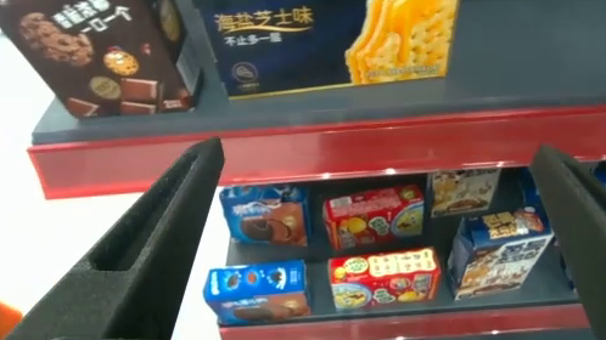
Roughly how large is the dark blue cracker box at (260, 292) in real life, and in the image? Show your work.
Actual size ≈ 12.8 cm
Opposite edges: (204, 299), (304, 288)
Size in the image = √((304 − 204)² + (299 − 288)²) = 101 px
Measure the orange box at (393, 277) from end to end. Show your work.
Actual size ≈ 14.0 cm
Opposite edges: (331, 284), (440, 272)
Size in the image = √((440 − 331)² + (284 − 272)²) = 110 px
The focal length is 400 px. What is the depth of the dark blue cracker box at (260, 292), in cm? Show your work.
Depth = focal length × actual size ÷ size in the image = 400 × 12.8 ÷ 101 = 50.7 cm
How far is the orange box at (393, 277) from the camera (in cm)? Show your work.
Depth = focal length × actual size ÷ size in the image = 400 × 14.0 ÷ 110 = 50.9 cm
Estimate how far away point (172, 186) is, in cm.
10.2
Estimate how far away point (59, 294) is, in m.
0.072
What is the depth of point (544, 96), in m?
0.255
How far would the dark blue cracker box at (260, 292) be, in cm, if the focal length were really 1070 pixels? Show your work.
Depth = focal length × actual size ÷ size in the image = 1070 × 12.8 ÷ 101 = 135.6 cm
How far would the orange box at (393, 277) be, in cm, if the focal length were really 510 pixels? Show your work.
Depth = focal length × actual size ÷ size in the image = 510 × 14.0 ÷ 110 = 64.9 cm
